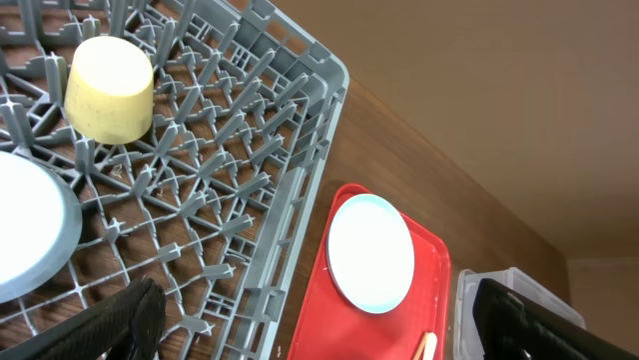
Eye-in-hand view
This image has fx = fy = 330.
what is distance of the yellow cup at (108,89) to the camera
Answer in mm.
The z-distance from the camera to the yellow cup at (108,89) is 261 millimeters.
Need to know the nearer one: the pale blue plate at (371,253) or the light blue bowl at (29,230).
Depth-wise, of the pale blue plate at (371,253) and the light blue bowl at (29,230), the nearer is the light blue bowl.
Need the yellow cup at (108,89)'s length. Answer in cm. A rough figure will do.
The real-world length of the yellow cup at (108,89) comes to approximately 10 centimeters.
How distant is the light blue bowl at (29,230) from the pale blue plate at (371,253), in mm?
Going straight from the pale blue plate at (371,253) to the light blue bowl at (29,230) covers 425 millimeters.
